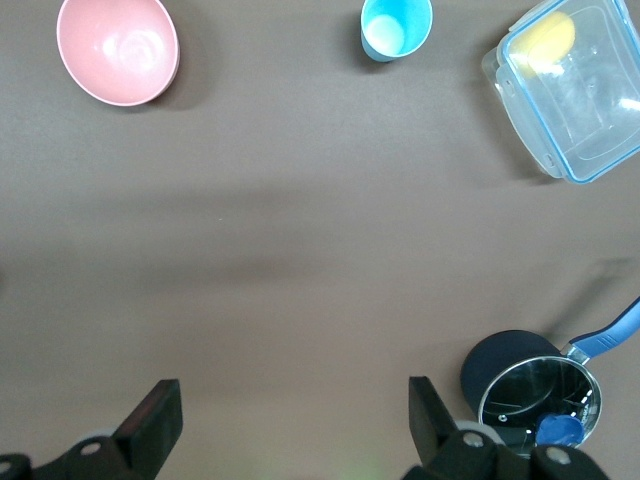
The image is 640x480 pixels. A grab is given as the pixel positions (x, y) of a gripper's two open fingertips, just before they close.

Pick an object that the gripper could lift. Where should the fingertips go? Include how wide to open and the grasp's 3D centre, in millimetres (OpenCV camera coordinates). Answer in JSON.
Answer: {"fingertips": [[368, 63], [381, 42]], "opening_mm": 27, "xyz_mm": [62, -221, 451]}

